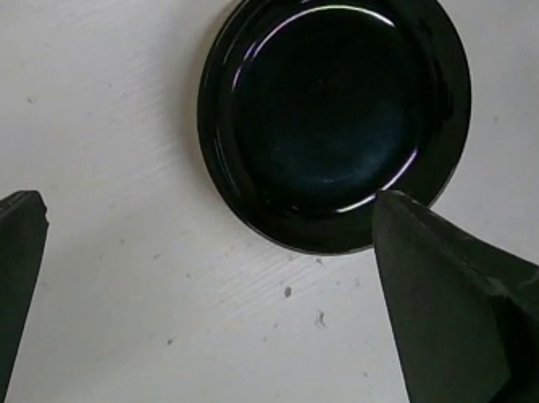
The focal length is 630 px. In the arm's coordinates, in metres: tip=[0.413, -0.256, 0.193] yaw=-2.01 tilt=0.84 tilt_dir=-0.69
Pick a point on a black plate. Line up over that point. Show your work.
Black plate: at (338, 86)
Spot straight below the gripper: (124, 140)
Gap right in the image ≈ 0.107 m
Gap up in the image ≈ 0.026 m
Image right, in the arm's axes = (cos(yaw), sin(yaw)) = (cos(-2.01), sin(-2.01)) = (-0.425, -0.905)
Image up, in the arm's axes = (-sin(yaw), cos(yaw)) = (0.905, -0.425)
Move = gap right × image right + gap up × image up = 0.107 × (-0.425, -0.905) + 0.026 × (0.905, -0.425) = (-0.022, -0.108) m
Goal = tip + move = (0.413, -0.256) + (-0.022, -0.108) = (0.391, -0.364) m
Distance to move = √((-0.022)² + (-0.108)²) = 0.110 m
Already lined up (within 0.02 m)? 0.110 ≥ 0.02, so no
